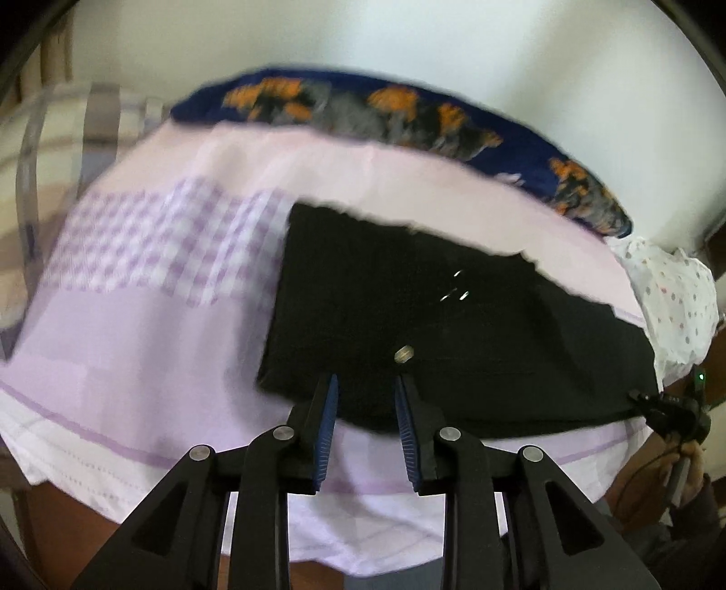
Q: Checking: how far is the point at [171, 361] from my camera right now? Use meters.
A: 0.167 meters
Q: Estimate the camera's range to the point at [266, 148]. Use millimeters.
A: 316 millimeters
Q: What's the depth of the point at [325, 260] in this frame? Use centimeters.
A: 20.9 centimeters
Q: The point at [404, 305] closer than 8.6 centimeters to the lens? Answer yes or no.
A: no
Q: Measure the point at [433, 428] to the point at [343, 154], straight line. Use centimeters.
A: 38.0 centimeters
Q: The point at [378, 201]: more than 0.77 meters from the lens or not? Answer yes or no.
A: no
